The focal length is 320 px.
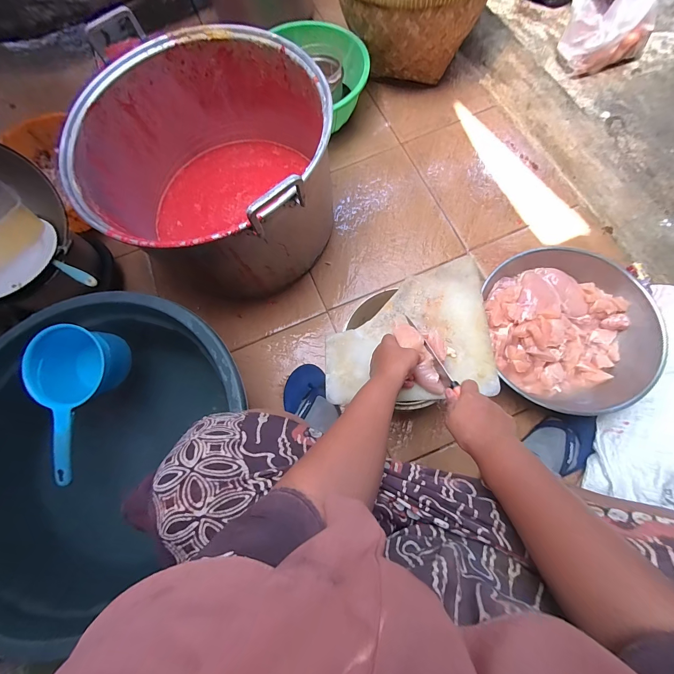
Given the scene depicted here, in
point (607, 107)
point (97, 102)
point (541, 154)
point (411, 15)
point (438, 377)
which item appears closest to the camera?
point (438, 377)

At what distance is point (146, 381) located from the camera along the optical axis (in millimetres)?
769

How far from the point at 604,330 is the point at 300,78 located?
0.84m

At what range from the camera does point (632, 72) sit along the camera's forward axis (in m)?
0.99

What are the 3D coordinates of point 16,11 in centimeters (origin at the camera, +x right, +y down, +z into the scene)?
(-94.7, -96.2, 95.8)

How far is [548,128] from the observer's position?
2.844ft

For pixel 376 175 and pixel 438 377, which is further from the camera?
pixel 376 175

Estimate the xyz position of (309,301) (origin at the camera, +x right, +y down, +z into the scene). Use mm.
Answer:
(-71, -91, 818)

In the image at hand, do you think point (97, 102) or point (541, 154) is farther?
point (541, 154)

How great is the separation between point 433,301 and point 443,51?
78.8 cm

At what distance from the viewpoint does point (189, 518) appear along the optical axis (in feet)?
0.90

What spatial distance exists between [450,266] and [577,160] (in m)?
0.59

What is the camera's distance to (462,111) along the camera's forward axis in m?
0.95

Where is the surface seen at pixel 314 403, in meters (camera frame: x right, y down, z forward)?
(-0.049, 0.145, 0.699)

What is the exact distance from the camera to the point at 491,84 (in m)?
0.96

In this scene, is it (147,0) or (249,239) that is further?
(147,0)

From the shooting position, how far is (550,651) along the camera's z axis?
0.552 ft

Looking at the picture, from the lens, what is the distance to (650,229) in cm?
74.7

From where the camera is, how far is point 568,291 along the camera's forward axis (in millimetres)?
708

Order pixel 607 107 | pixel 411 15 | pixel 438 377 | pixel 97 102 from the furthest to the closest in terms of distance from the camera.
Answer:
pixel 607 107 > pixel 411 15 > pixel 97 102 > pixel 438 377

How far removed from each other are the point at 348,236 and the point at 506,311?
0.43 meters

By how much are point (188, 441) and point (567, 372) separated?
740 mm

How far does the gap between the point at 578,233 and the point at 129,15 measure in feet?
3.60
